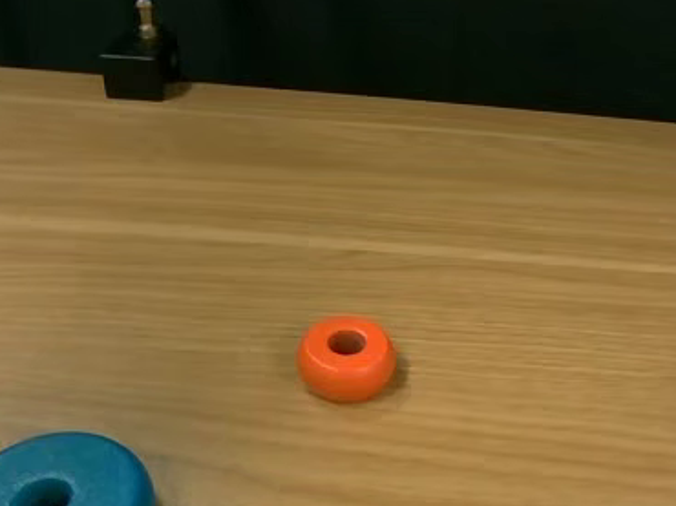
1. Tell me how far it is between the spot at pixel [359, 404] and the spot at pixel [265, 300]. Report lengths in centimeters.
Roughly 8.9 centimeters in a straight line.
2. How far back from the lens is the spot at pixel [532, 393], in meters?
Somewhere near 0.318 meters.
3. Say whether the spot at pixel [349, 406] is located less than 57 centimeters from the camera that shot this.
Yep
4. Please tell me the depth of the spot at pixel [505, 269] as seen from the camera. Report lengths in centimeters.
40.3 centimeters from the camera.
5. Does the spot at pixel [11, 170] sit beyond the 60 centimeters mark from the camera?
Nope
